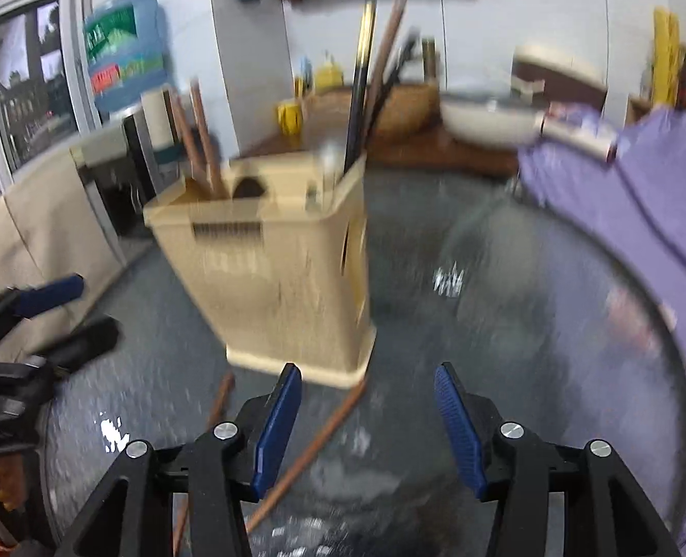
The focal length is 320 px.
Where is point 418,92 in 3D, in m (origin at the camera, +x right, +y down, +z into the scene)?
(0.179, -0.466, 0.678)

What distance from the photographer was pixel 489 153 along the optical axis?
642 millimetres

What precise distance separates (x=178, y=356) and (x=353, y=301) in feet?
0.700

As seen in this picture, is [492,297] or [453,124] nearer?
[492,297]

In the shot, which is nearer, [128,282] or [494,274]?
[494,274]

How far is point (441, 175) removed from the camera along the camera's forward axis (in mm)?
558

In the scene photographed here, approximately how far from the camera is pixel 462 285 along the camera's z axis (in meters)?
0.319

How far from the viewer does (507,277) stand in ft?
1.040

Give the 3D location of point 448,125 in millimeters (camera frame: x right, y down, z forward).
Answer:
(256, -382, 693)

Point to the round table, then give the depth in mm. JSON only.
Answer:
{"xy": [522, 347], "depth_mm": 245}

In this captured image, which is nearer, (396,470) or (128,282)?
(396,470)

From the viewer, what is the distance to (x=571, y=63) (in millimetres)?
554

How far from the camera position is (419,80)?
92.1cm

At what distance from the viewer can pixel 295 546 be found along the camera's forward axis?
14.9 cm

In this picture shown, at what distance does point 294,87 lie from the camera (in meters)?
1.095

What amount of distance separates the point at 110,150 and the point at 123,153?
76mm

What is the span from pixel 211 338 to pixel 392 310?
0.189m
